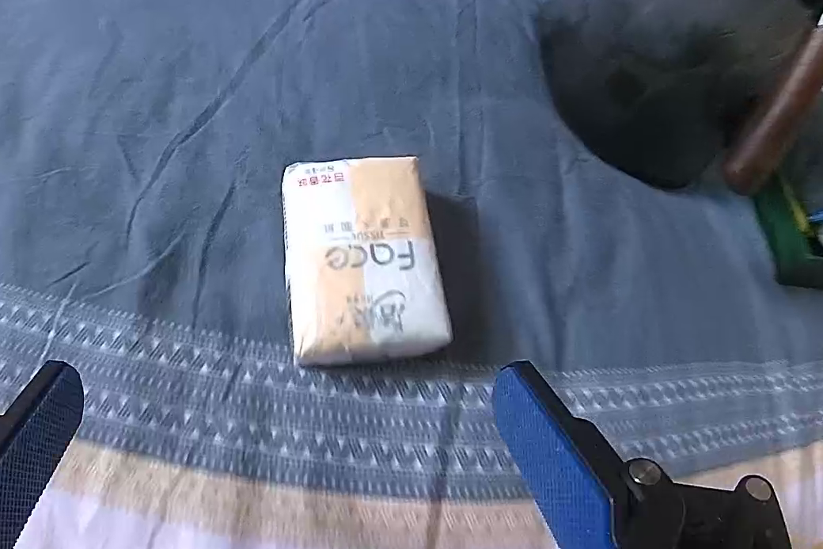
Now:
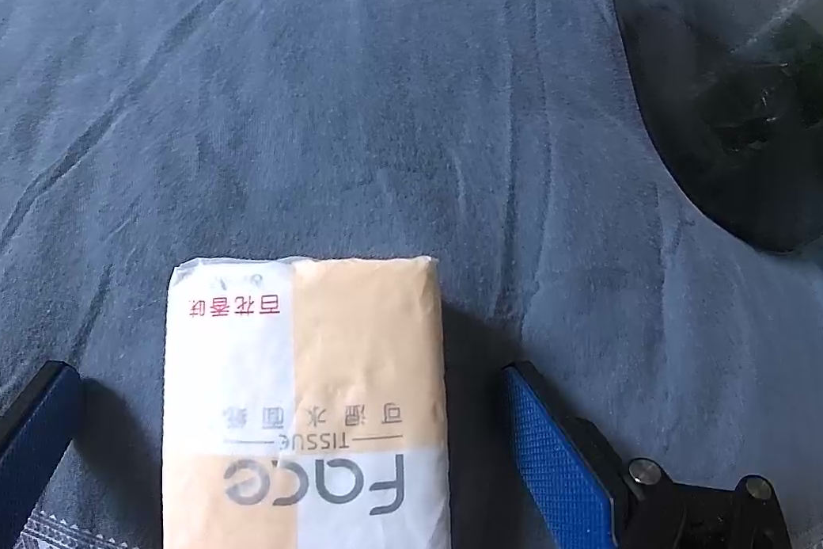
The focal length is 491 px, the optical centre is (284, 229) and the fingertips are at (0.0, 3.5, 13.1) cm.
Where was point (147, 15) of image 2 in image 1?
[230, 40]
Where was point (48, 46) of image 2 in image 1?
[161, 57]
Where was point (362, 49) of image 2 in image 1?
[370, 62]
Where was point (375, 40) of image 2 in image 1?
[377, 56]
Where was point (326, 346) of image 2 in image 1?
[368, 193]
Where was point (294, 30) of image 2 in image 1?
[327, 51]
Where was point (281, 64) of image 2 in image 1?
[322, 72]
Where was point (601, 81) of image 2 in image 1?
[521, 78]
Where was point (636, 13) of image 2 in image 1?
[553, 29]
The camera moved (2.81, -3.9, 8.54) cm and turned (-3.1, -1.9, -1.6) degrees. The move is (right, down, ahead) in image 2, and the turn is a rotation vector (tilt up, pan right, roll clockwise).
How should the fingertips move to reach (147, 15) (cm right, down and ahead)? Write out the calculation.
Same point in image 1: (230, 40)
Lens distortion: too large to triangulate
Depth ≈ 15.1 cm
Right of the camera ≈ -4.6 cm
Down from the camera ≈ -7.3 cm
Offset = (right, down, depth) - fingertips = (-4.6, -7.3, 15.1) - (0.0, 3.5, 13.1) = (-4.6, -10.8, 2.0) cm
Would the fingertips close on that exact spot? no
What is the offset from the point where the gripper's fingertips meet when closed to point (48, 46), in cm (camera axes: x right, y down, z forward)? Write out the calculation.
Same point in image 1: (161, 57)
Lens distortion: too large to triangulate
Depth ≈ 14.6 cm
Right of the camera ≈ -8.1 cm
Down from the camera ≈ -6.3 cm
Offset = (right, down, depth) - fingertips = (-8.1, -6.3, 14.6) - (0.0, 3.5, 13.1) = (-8.1, -9.8, 1.5) cm
Would the fingertips close on that exact spot? no
